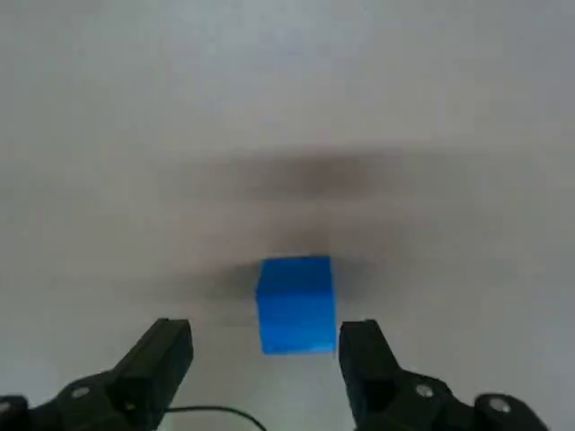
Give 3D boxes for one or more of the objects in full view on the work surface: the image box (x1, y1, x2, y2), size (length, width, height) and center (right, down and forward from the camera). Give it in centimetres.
1. blue cube: [256, 257, 336, 354], [4.8, 4.8, 4.9], [0.7, 5.8, 24.1] cm

